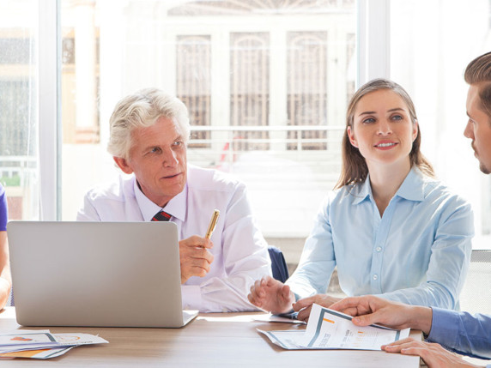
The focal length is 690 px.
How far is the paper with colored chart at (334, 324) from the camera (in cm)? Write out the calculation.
Edge pixels: (258, 330), (410, 332)
Actual size ≈ 35.3 cm
Apparent size = √((410 − 258)² + (332 − 330)²) = 152 px
Depth = focal length × actual size ÷ apparent size = 690 × 35.3 ÷ 152 = 160.2 cm
